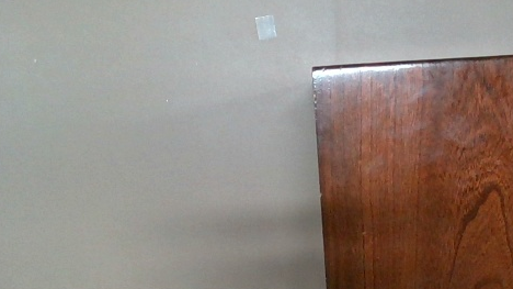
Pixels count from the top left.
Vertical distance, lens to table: 0.584 m
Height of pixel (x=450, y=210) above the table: 0.208 m
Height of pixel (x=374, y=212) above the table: 0.208 m
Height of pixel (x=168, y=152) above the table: 0.000 m
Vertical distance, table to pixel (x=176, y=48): 0.000 m
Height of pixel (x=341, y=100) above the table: 0.209 m
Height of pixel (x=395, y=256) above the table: 0.207 m
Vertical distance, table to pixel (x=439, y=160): 0.208 m
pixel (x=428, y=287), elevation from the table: 0.207 m
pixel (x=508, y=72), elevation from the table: 0.208 m
